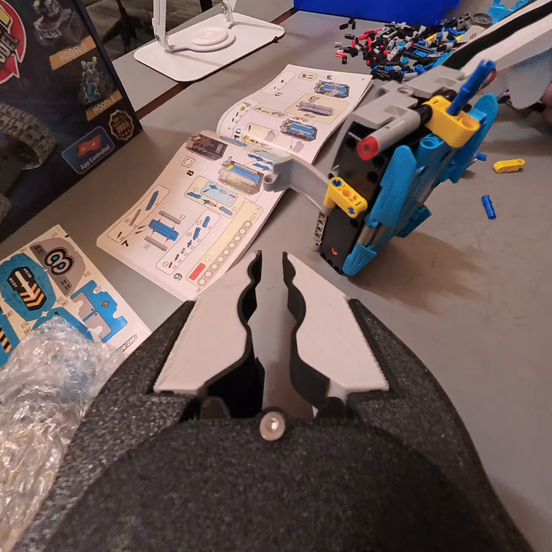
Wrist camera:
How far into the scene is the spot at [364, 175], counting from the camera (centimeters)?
Roughly 10.9 cm
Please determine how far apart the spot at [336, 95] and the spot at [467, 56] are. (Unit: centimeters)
Roughly 13.3 cm
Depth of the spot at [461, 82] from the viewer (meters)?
Roughly 0.098 m
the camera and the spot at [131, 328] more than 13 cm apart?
Yes
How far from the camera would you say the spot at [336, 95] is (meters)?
Roughly 0.299 m
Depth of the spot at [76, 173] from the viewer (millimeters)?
Roughly 249 mm
